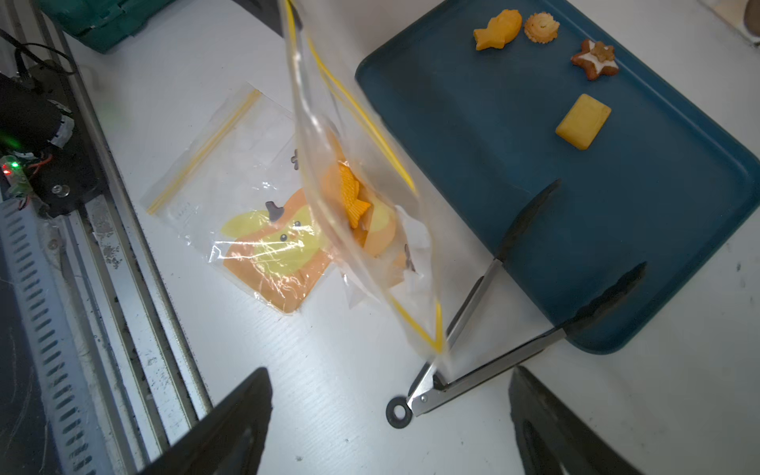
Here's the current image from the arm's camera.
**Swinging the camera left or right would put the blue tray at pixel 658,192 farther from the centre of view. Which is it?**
Left

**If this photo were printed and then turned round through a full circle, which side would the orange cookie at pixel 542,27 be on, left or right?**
Right

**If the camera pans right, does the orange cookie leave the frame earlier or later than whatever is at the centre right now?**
Later

